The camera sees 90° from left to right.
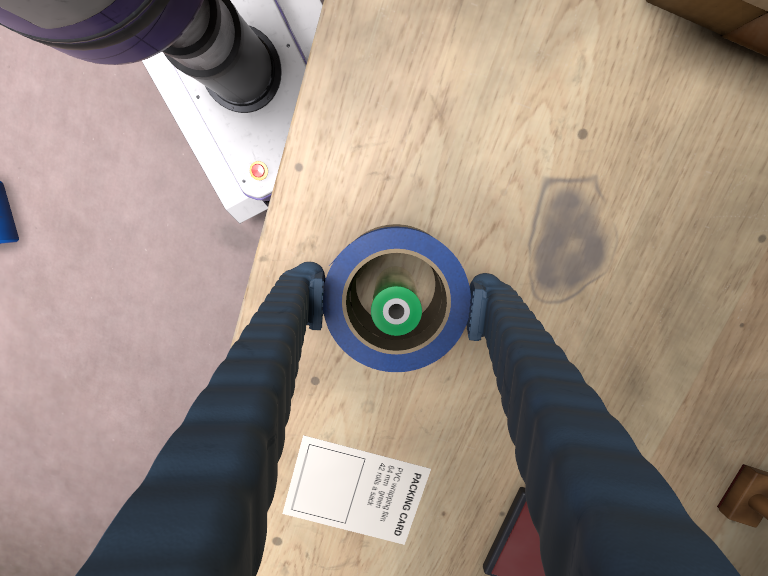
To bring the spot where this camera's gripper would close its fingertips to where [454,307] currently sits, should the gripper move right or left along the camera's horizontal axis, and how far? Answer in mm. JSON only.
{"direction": "right", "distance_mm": 44}

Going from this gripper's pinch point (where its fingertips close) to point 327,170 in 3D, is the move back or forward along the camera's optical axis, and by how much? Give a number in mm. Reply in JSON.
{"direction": "forward", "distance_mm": 44}

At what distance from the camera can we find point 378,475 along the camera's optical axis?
41.0 centimetres

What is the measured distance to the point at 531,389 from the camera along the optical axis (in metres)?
0.126

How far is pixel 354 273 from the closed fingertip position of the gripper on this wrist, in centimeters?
4.1

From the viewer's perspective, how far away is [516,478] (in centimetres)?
40.8

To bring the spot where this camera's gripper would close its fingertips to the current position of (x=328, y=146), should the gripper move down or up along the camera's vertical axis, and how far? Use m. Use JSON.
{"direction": "up", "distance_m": 0.135}

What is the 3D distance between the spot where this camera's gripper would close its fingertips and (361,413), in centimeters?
15.6

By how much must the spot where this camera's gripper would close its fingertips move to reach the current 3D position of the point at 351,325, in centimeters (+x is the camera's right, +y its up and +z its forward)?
(-3.4, -2.0, -0.9)

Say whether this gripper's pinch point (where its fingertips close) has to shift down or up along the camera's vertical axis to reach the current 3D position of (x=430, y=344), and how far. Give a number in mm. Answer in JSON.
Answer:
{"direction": "down", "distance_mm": 35}

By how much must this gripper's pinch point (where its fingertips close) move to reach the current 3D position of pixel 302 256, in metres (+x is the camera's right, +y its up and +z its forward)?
(-0.087, 0.038, 0.061)

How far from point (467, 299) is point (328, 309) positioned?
10.5cm

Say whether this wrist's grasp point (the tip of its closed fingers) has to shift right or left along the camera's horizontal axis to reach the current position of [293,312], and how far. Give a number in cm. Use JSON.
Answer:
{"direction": "left", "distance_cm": 5.5}

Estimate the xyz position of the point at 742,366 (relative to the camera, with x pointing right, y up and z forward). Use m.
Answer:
(0.353, -0.077, 0.378)

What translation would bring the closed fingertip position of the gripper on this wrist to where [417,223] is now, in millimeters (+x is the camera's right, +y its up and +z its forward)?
(21, 68, 52)

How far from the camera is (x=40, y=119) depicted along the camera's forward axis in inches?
47.18

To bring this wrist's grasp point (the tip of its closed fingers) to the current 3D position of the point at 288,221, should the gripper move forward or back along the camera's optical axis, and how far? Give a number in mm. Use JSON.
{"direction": "forward", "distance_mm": 54}

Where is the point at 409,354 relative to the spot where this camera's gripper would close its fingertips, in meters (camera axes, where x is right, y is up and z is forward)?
(0.010, -0.043, -0.005)

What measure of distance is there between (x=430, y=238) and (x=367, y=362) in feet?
0.352

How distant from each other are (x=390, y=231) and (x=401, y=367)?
10.6 centimetres
